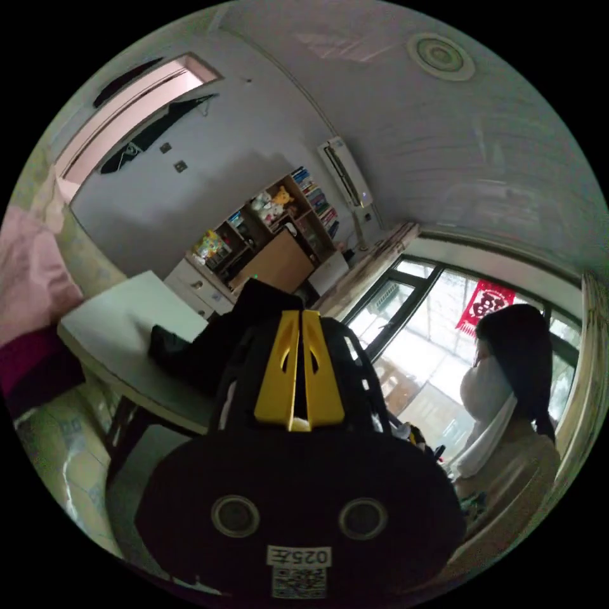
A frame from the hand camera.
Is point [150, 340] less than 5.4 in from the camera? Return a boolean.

False

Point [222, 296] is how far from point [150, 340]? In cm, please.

About 98.3 cm, straight-line.

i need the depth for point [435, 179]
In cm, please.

Point [435, 179] sits about 118.6 cm away.

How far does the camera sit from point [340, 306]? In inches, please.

I'd estimate 63.4 in.

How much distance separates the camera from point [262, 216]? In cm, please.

The camera is 143.3 cm from point [262, 216].

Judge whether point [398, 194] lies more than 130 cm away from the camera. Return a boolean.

True

